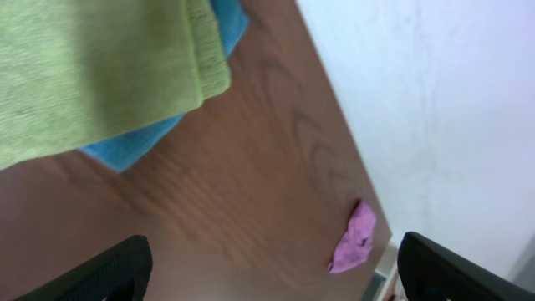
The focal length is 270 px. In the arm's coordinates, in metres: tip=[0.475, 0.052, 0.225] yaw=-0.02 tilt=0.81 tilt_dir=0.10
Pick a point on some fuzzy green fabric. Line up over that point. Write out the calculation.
Fuzzy green fabric: pixel (114, 63)
Going straight down, the gripper lands at: (112, 140)
Offset right in the image ≈ 0.008 m
Offset up in the image ≈ 0.053 m
Image right, in the arm's axes = (cos(yaw), sin(yaw)) = (cos(-0.02), sin(-0.02)) = (1.000, -0.020)
Image up, in the arm's axes = (-sin(yaw), cos(yaw)) = (0.020, 1.000)
Move = offset right × image right + offset up × image up = 0.008 × (1.000, -0.020) + 0.053 × (0.020, 1.000) = (0.009, 0.053) m
Goal = tip + move = (0.475, 0.052) + (0.009, 0.053) = (0.484, 0.105) m
Distance to move = √(0.009² + 0.053²) = 0.054 m
Lined up already (within 0.02 m)? 0.054 ≥ 0.02, so no
